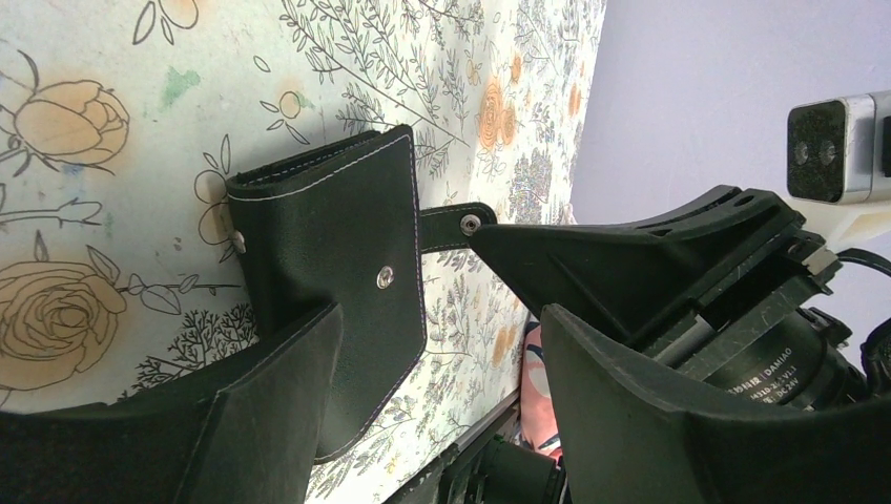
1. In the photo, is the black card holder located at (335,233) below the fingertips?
No.
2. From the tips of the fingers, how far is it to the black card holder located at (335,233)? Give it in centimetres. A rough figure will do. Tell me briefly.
Measured from the fingertips, the black card holder located at (335,233) is 4 centimetres away.
